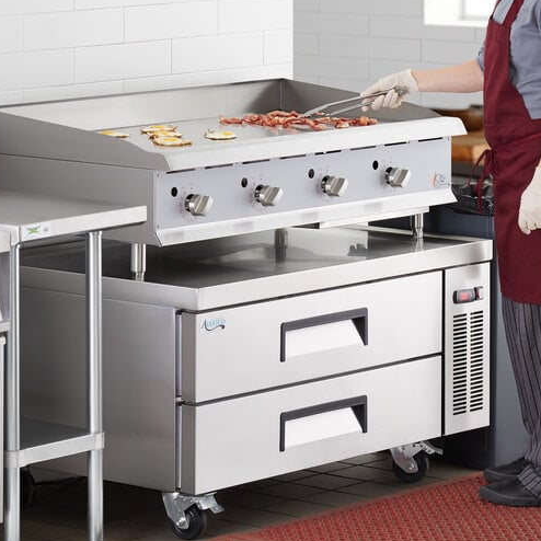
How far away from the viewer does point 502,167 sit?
7.14 metres

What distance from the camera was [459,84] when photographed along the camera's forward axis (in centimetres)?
776

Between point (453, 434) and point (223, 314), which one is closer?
point (223, 314)

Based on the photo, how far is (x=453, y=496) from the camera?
7234 millimetres

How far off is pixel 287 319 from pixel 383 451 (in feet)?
4.89

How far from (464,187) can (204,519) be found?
1.77 metres

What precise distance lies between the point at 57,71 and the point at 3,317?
6.23 feet

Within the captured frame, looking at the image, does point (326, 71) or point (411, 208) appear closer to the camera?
point (411, 208)

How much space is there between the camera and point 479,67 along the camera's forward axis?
7723 mm

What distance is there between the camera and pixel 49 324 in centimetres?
677

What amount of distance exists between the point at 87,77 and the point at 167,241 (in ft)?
4.94

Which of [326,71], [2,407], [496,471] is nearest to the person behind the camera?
[2,407]

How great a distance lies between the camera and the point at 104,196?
6599 millimetres

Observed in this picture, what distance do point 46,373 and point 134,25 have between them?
5.32 feet

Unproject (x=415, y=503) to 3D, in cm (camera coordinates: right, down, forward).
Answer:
(42, 67, 712)

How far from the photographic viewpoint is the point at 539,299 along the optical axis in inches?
278

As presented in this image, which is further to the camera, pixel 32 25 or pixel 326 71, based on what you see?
pixel 326 71

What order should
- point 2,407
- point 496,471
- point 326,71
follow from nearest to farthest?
1. point 2,407
2. point 496,471
3. point 326,71

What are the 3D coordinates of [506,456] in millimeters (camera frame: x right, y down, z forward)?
(731, 575, 7713)

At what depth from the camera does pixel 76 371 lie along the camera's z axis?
6668mm

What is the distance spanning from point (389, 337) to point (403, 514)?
1.69 feet

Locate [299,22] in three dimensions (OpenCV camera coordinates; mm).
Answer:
(169, -1449, 14541)

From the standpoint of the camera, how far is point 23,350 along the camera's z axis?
6.86 metres
